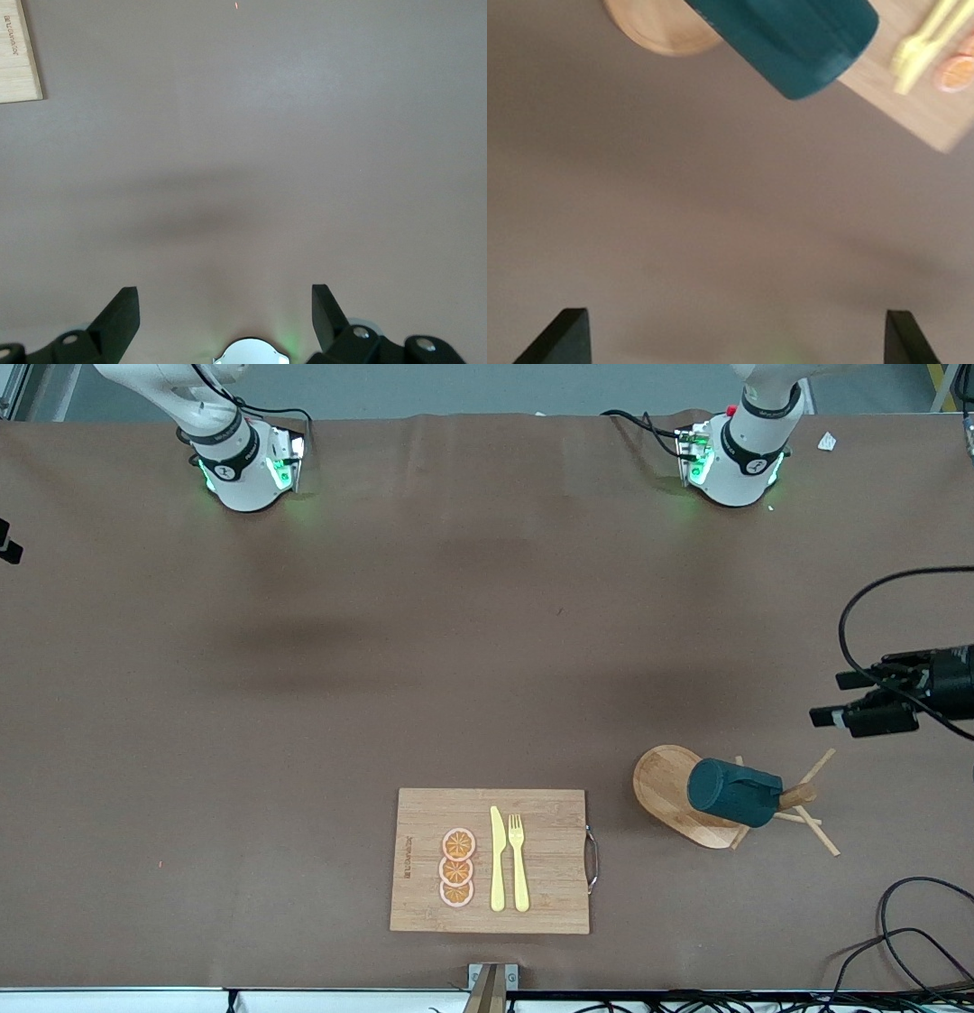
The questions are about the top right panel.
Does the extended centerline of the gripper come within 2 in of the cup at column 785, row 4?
no
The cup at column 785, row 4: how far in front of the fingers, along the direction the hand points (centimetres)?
8 cm
